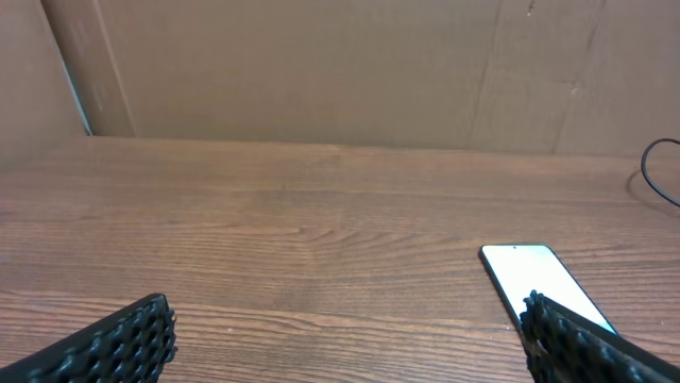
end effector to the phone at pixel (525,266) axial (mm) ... 202
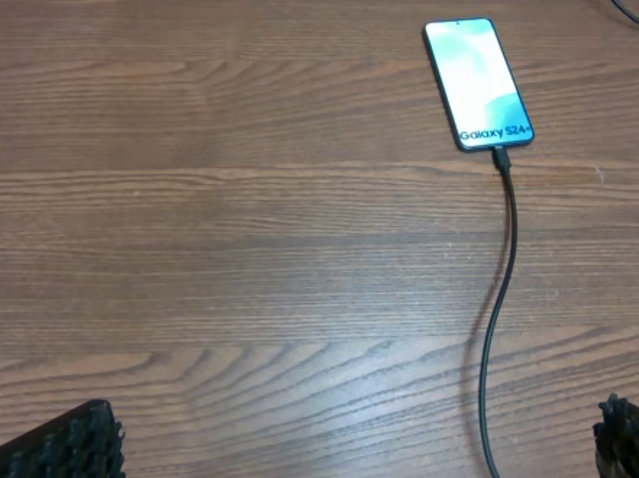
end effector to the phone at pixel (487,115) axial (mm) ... 395
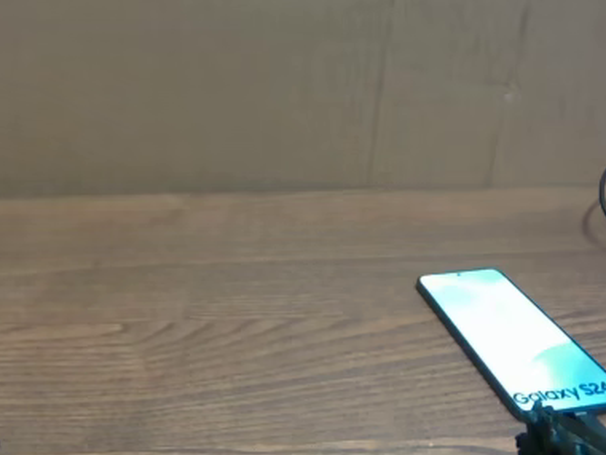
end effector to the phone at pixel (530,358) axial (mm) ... 211
